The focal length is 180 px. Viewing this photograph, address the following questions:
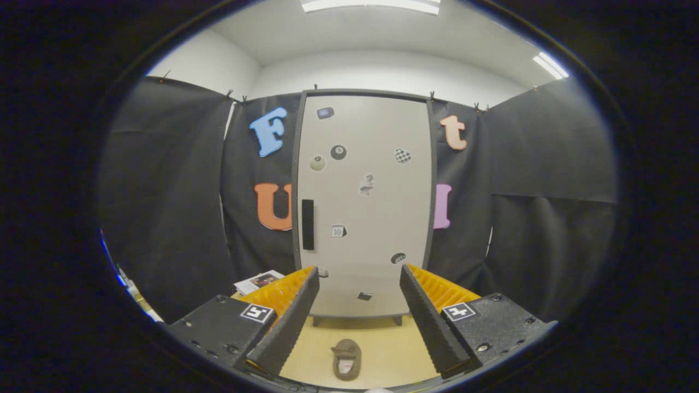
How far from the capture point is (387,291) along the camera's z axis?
558 mm

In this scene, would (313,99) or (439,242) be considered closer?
(313,99)

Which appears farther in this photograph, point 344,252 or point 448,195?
point 448,195

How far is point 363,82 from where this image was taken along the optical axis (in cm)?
117.4

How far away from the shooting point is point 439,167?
3.623 ft

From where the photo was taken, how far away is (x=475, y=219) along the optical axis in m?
1.116

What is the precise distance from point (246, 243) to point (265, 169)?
63.6 cm

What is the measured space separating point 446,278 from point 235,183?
70.48 inches

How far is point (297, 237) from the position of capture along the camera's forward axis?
0.530 metres

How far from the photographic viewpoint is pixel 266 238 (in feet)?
3.660

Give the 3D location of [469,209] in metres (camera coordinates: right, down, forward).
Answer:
(0.828, 0.047, 1.122)

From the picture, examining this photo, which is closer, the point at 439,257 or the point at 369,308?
the point at 369,308

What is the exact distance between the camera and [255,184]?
1.107 meters

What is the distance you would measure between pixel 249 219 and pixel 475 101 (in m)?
2.220

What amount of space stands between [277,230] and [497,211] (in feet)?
5.213

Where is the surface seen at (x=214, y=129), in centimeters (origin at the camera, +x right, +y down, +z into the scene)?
(-105.7, -64.0, 90.5)

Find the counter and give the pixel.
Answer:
(393, 349)

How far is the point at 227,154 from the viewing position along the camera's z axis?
1045 mm
